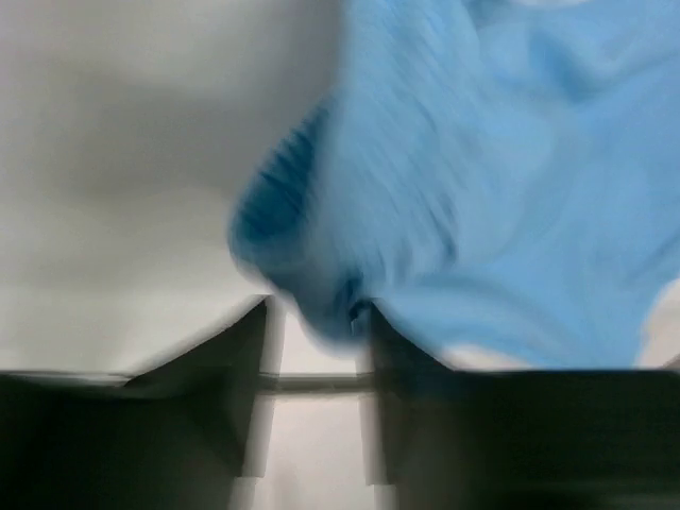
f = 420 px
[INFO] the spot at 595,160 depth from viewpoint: 0.244 m
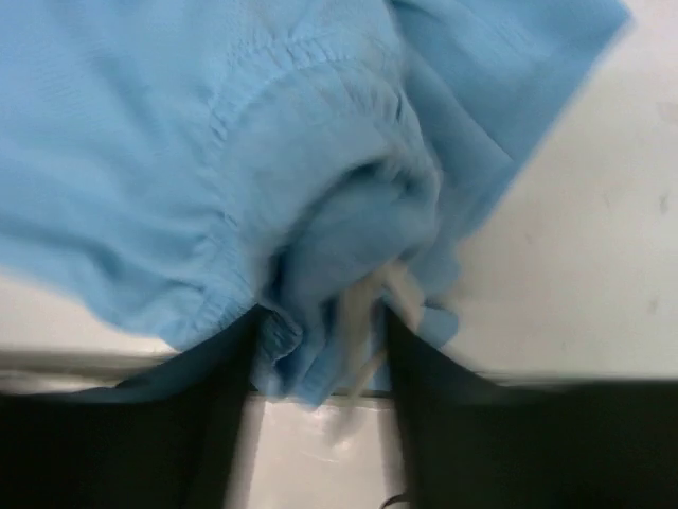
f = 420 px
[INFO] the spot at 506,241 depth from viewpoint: 0.191 m
